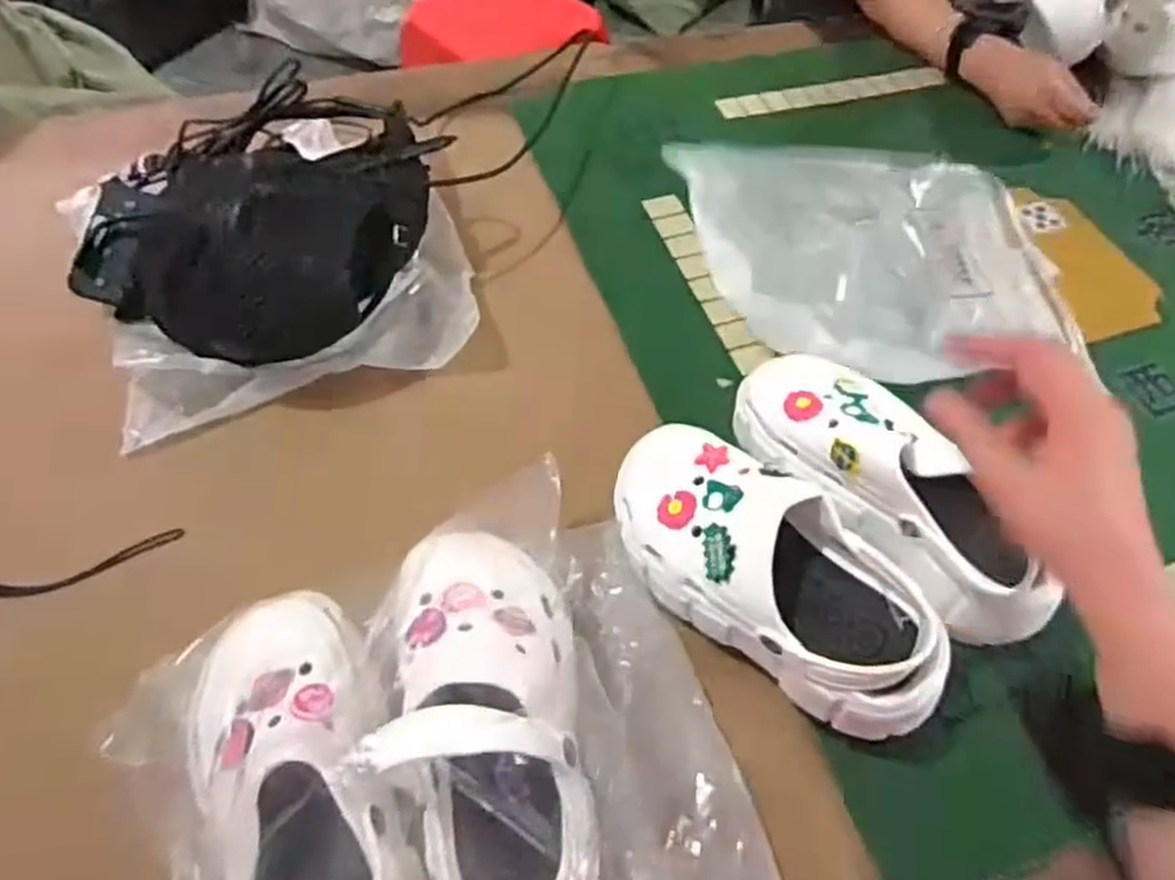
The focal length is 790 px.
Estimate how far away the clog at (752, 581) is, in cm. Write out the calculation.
Edges: (622, 462), (942, 700)
Real span ≈ 26.1 cm
Apparent span = √((942 - 622)² + (700 - 462)²) = 399 px
Depth = focal length × real span / apparent span = 790 × 26.1 / 399 = 51.7 cm
